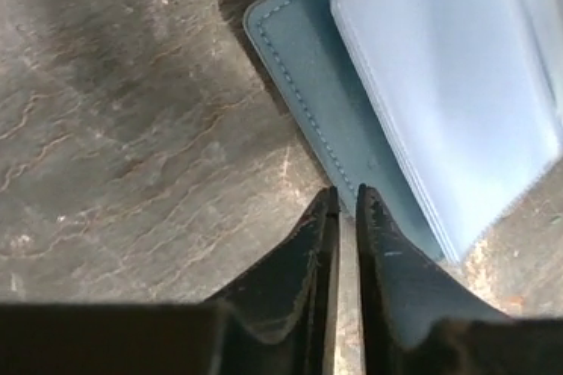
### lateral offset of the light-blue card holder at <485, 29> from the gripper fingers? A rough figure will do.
4 cm to the right

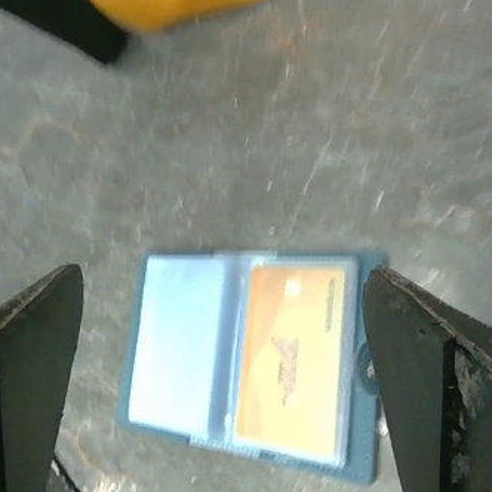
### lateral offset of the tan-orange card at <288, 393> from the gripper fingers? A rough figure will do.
3 cm to the right

